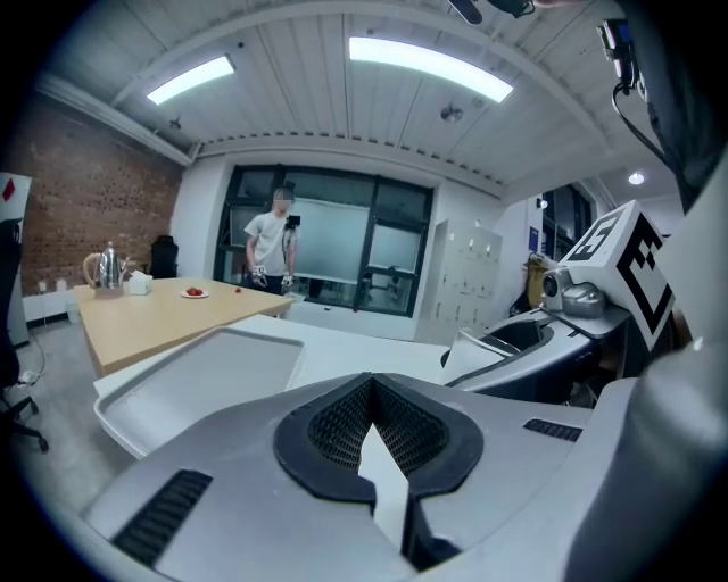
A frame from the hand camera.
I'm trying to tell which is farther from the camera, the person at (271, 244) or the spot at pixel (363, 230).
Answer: The farther one is the spot at pixel (363, 230).
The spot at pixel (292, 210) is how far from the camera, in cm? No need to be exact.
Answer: I'd estimate 249 centimetres.
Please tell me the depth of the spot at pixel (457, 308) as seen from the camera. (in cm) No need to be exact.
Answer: I'd say 204 centimetres.
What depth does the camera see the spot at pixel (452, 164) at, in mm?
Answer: Its depth is about 2116 millimetres.
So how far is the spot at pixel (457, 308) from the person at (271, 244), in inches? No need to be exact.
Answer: Around 87 inches.
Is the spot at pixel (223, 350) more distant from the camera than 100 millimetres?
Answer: Yes.
